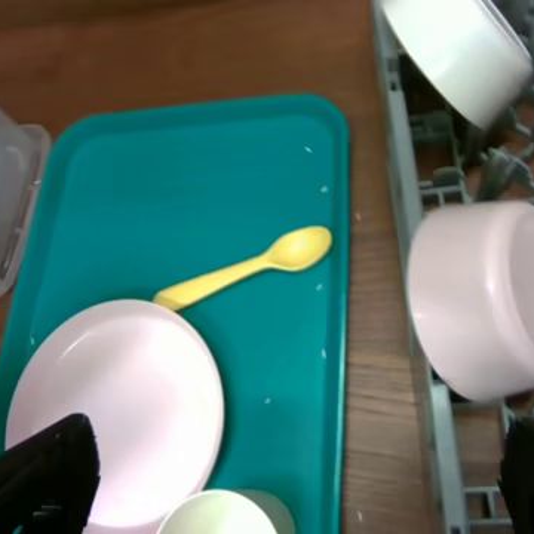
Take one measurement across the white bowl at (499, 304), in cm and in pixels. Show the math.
Actual span ≈ 10.1 cm
Opposite edges: (475, 205), (518, 391)
Span in the image = √((518 - 475)² + (391 - 205)²) = 191 px
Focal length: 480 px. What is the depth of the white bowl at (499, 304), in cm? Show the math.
Depth = focal length · actual span / span in the image = 480 · 10.1 / 191 = 25.4 cm
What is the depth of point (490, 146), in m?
0.384
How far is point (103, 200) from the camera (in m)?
0.465
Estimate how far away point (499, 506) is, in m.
0.304
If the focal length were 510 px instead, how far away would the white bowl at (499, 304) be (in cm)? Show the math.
Depth = focal length · actual span / span in the image = 510 · 10.1 / 191 = 27.0 cm
